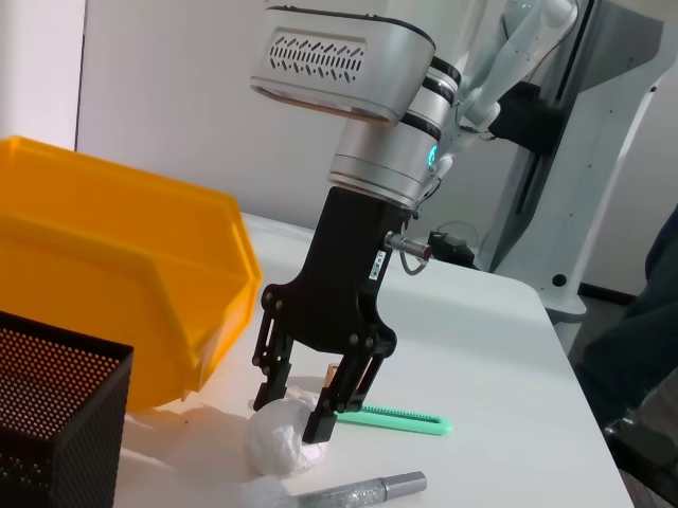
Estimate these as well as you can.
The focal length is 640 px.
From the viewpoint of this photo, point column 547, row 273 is 2.1 m away.
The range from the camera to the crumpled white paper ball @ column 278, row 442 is 0.4 m.
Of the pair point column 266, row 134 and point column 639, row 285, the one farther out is point column 639, row 285.
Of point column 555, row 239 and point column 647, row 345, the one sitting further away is point column 555, row 239.
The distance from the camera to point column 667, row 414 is 2.1 m.
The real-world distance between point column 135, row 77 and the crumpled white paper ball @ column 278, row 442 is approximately 0.6 m.
